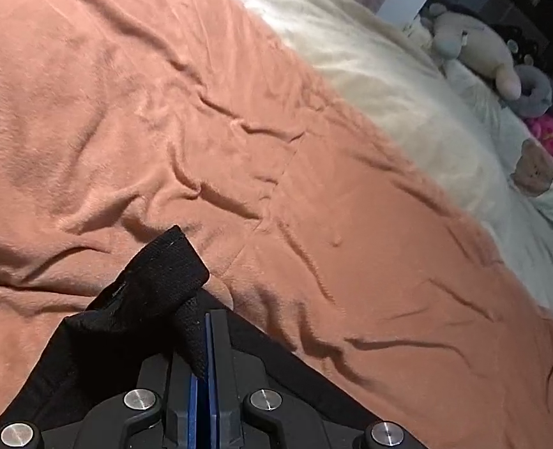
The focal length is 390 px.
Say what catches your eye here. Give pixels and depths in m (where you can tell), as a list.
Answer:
- black pants (153, 281)
- bed (380, 76): 0.598 m

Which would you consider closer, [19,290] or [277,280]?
[19,290]

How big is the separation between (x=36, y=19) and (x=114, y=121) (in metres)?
0.095

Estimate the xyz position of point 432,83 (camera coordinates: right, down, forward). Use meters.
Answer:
(0.357, -0.301, 0.779)

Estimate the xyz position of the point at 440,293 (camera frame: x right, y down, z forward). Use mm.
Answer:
(187, 75, 407)

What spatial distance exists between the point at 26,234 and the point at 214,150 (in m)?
0.181

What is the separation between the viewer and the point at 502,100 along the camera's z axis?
104.9 centimetres

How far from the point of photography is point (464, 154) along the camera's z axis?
0.611 m

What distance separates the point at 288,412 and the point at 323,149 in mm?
425

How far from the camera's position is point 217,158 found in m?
0.324

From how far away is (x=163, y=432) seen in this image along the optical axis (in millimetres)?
71

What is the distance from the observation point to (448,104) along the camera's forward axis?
0.723 metres

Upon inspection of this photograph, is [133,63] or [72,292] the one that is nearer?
[72,292]

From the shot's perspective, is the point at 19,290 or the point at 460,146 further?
the point at 460,146

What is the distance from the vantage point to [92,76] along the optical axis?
237 mm

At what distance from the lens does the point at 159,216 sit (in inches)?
9.90

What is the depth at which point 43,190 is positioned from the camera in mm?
200

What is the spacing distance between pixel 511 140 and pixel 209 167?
113.4 cm
